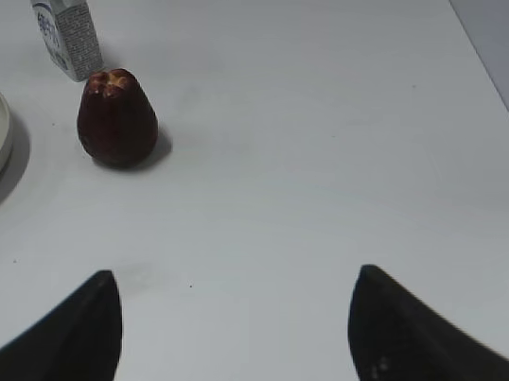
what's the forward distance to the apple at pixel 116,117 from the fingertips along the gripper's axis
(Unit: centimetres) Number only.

31.6

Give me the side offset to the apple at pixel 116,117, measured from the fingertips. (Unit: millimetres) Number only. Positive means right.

-102

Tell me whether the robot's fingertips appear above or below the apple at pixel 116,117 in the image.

below

